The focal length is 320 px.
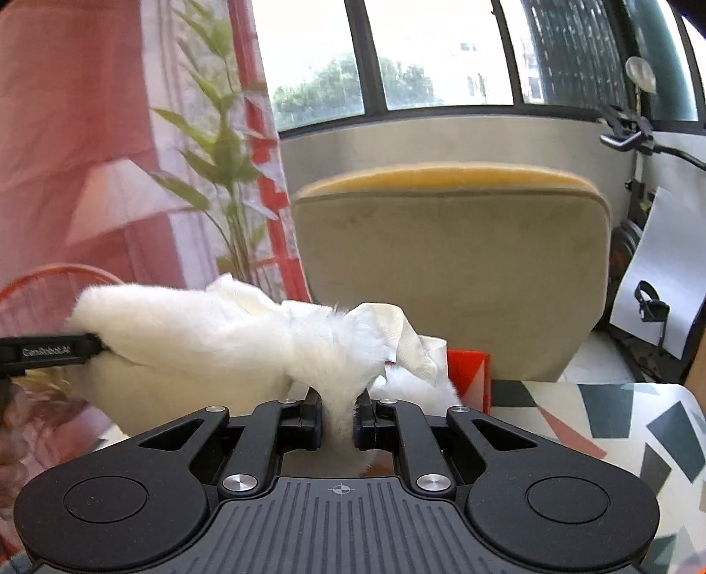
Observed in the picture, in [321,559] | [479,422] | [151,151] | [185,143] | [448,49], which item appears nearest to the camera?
[321,559]

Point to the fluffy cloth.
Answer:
[230,327]

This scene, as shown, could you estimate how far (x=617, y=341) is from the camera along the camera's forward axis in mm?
1125

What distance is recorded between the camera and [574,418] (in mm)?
352

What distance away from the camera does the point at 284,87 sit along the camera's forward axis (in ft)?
5.048

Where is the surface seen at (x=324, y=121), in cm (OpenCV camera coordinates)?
(-6.9, -100.4, 156.3)

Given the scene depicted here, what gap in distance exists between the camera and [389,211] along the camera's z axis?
0.338 m

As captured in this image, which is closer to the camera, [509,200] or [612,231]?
[509,200]

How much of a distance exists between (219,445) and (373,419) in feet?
0.149

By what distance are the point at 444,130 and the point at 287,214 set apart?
0.934m

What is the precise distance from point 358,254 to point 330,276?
73 millimetres

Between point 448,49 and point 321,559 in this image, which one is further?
point 448,49

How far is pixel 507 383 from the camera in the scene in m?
0.457

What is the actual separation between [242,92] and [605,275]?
0.845 meters

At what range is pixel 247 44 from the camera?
0.648m

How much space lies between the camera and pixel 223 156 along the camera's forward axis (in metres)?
0.671

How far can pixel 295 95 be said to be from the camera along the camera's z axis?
154.7 cm

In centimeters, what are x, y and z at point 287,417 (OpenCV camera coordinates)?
(-1.4, 3.2, 9.3)
